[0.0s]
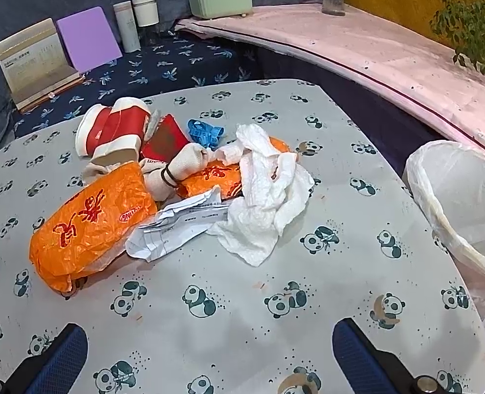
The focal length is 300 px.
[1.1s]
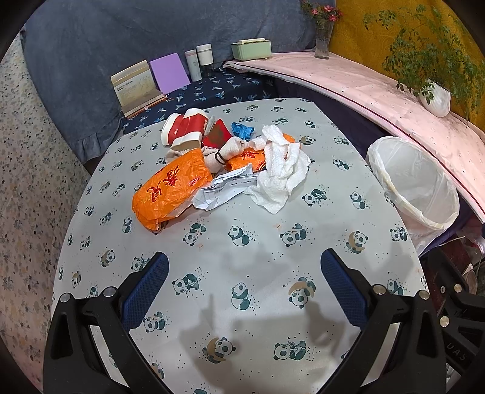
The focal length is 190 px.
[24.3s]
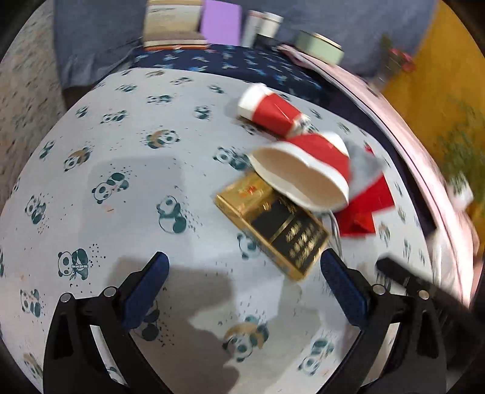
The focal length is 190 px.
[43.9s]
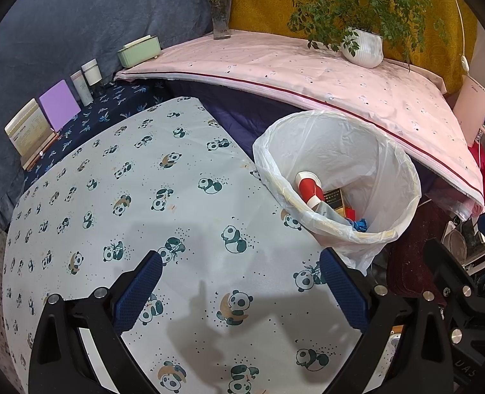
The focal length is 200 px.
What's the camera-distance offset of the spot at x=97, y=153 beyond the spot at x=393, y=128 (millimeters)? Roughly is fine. 72 millimeters
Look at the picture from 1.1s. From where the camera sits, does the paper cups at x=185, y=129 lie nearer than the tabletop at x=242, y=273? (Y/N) N
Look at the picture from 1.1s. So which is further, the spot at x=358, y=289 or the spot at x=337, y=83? the spot at x=337, y=83
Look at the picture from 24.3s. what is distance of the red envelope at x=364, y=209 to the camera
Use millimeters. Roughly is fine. 149 millimeters
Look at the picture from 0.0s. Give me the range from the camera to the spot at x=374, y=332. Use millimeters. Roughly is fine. 210 millimeters
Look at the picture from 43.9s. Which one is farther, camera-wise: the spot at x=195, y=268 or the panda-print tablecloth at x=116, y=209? the panda-print tablecloth at x=116, y=209
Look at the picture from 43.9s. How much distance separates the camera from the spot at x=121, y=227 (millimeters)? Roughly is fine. 222 millimeters
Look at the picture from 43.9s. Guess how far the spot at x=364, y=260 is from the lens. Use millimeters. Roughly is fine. 220 millimeters
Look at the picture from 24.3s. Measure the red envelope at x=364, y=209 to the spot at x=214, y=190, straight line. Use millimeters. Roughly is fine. 140 millimeters
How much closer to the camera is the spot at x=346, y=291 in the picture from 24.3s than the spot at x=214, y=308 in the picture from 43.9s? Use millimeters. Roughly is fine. 90 millimeters
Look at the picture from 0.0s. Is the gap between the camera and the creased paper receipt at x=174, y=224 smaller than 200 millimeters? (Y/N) N
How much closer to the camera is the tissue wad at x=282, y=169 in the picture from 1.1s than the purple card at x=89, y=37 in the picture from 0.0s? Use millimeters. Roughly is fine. 549 millimeters
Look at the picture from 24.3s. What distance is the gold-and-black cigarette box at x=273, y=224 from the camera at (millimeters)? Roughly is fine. 144 millimeters
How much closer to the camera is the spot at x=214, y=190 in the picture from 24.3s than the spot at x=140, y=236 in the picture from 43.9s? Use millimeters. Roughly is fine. 51 millimeters
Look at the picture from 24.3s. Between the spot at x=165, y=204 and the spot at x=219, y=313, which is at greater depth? the spot at x=165, y=204
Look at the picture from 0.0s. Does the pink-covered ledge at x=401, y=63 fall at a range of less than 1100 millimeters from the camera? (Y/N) Y
